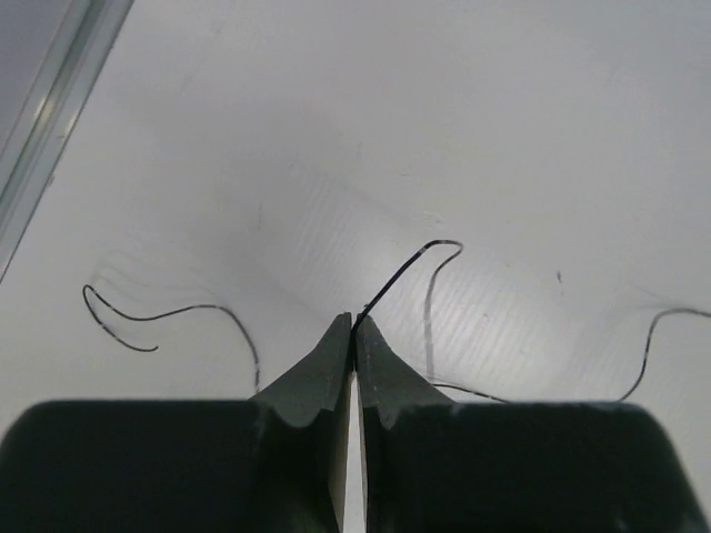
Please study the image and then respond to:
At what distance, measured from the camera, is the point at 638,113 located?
0.250 metres

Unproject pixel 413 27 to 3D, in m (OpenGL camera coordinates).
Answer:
(0.040, 0.140, -0.243)

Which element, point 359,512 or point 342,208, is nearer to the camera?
point 359,512

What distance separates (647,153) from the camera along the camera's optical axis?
25.2 centimetres

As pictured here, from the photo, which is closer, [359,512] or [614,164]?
[359,512]

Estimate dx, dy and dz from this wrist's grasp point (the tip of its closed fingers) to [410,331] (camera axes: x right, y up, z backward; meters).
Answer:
(0.042, -0.018, -0.113)

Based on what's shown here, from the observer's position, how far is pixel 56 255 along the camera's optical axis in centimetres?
25.4

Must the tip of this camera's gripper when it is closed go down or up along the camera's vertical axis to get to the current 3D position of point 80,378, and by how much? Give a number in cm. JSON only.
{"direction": "down", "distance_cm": 4.7}

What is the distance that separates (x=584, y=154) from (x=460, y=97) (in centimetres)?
8.3

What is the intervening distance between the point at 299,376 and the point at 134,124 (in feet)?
0.717

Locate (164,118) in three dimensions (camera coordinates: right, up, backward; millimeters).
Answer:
(-101, 88, -246)

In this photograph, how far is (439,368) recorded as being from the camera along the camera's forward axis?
0.265m

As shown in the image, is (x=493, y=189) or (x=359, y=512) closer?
(x=359, y=512)

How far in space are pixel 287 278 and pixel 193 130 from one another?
9.9 centimetres

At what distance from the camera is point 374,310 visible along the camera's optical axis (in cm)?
26.0

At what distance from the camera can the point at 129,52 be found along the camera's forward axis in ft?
0.799

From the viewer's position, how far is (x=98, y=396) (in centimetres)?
26.7

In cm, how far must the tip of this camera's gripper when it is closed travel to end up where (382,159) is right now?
13.3

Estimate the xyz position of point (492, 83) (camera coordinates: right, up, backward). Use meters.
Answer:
(0.086, 0.110, -0.247)

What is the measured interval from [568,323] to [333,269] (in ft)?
0.490

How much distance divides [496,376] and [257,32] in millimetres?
247

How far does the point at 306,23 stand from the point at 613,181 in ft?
0.665

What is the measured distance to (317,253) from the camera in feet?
0.839

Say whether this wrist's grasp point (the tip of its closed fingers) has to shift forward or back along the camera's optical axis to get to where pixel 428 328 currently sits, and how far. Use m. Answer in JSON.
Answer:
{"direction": "forward", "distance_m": 0.113}

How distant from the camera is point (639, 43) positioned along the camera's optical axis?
0.245 meters
